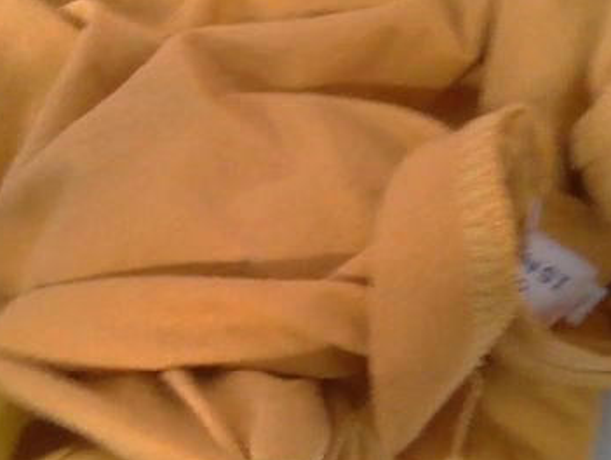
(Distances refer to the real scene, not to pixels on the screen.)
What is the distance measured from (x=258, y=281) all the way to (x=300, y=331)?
1.2 cm

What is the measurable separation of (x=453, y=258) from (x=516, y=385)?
6.9cm

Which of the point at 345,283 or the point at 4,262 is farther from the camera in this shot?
the point at 4,262

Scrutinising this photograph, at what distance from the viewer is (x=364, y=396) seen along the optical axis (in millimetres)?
128

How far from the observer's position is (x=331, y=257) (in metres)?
0.130

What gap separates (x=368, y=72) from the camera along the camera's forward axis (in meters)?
0.184

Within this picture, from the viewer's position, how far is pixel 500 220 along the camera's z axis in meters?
0.108

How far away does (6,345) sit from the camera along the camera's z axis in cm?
13.5

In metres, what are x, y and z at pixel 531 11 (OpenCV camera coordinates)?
(0.053, -0.051, 0.164)

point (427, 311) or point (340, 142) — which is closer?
point (427, 311)

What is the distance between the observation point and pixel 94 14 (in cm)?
20.3

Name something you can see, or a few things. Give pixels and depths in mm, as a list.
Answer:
- white label (559, 276): 155 mm
- t-shirt (234, 145): 150 mm
- hem (451, 276): 109 mm

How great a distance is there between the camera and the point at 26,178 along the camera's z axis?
6.37 inches

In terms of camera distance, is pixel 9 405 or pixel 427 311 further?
pixel 9 405

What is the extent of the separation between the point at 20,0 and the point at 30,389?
0.484 feet

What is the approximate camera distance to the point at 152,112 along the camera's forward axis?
0.163 m

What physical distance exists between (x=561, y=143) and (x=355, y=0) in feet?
0.261

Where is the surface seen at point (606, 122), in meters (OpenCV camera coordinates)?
(0.059, -0.021, 0.137)
